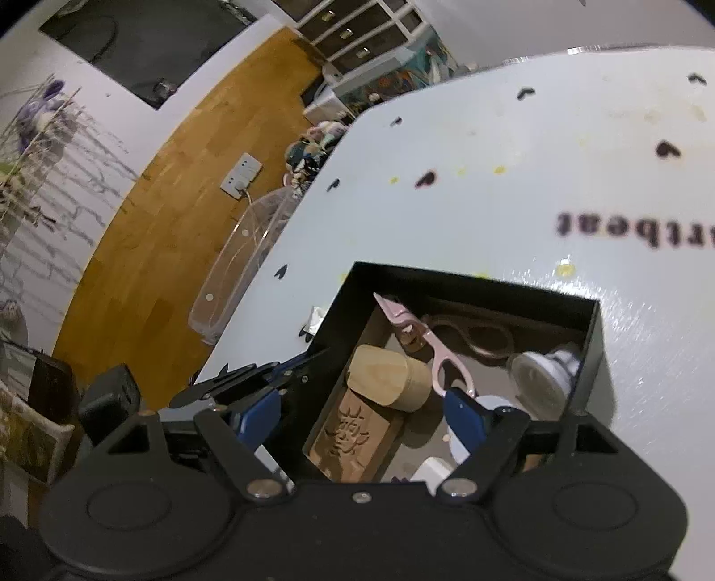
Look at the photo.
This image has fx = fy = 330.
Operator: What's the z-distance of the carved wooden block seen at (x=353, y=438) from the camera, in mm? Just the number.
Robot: 253
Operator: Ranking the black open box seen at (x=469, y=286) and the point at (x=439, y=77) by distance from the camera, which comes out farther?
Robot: point at (x=439, y=77)
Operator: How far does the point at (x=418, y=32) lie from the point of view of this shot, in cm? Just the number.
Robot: 80.3
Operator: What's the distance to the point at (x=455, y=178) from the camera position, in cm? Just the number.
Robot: 35.6
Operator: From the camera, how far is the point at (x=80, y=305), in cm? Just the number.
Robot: 78.3
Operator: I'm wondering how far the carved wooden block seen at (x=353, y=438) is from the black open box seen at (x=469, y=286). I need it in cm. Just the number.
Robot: 14.8
